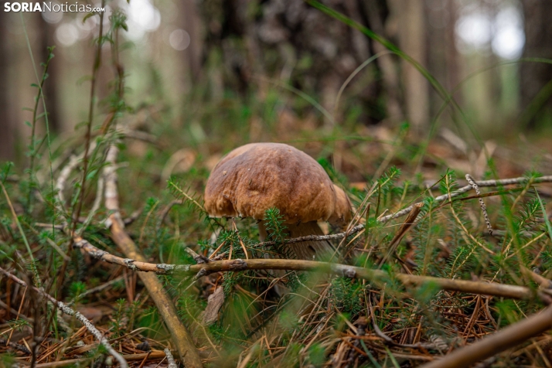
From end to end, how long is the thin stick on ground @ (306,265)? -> approx. 30.8 centimeters
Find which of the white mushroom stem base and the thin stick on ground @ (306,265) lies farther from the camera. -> the white mushroom stem base
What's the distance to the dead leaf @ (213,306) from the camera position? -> approx. 32.5 centimeters
